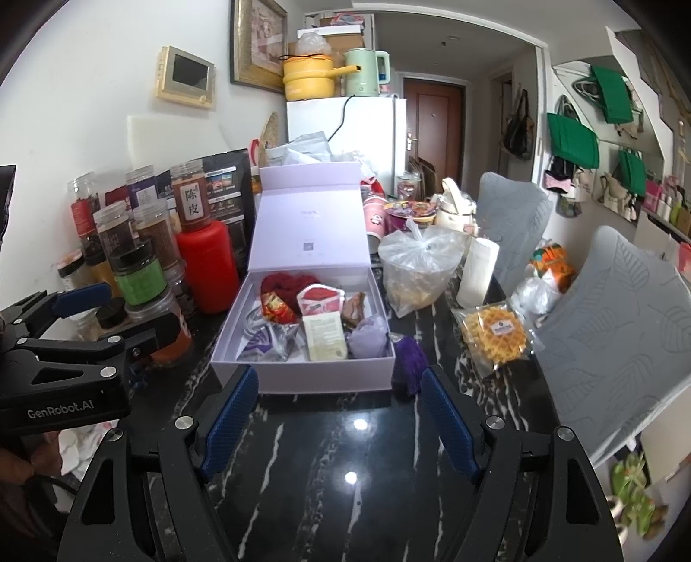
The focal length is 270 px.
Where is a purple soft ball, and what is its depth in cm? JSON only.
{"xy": [367, 340], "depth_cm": 32.7}
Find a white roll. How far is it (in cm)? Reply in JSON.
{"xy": [477, 269], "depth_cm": 40.6}
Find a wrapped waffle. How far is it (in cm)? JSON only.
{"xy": [495, 333], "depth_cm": 32.2}
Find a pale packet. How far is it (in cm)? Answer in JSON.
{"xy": [326, 337], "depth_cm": 34.9}
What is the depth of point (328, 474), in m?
0.231
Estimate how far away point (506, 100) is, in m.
1.904
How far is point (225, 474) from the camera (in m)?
0.222
